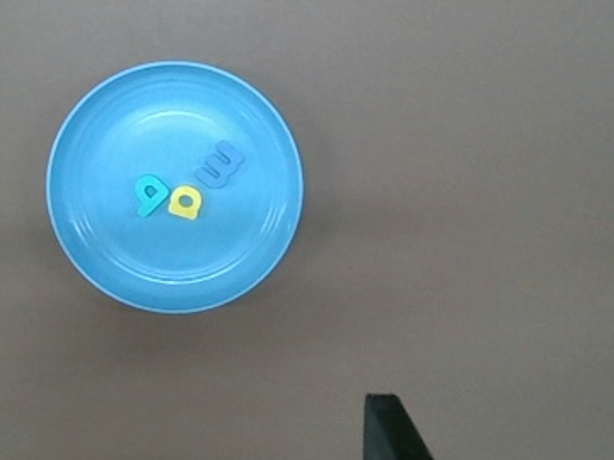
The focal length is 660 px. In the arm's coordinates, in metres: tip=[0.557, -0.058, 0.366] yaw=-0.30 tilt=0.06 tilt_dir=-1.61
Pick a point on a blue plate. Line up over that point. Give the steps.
Blue plate: at (176, 172)
Where the gripper would land: (193, 172)
Offset right in the image ≈ -0.014 m
Offset up in the image ≈ 0.000 m
Image right, in the arm's axes = (cos(yaw), sin(yaw)) = (cos(-0.30), sin(-0.30)) = (0.955, -0.296)
Image up, in the arm's axes = (-sin(yaw), cos(yaw)) = (0.296, 0.955)
Move = offset right × image right + offset up × image up = -0.014 × (0.955, -0.296) + 0.000 × (0.296, 0.955) = (-0.013, 0.004) m
New position = tip + move = (0.557, -0.058) + (-0.013, 0.004) = (0.544, -0.054) m
Length of the move = √((-0.013)² + 0.004²) = 0.014 m
Lined up to begin with (within 0.02 m)? 0.014 < 0.02, so yes
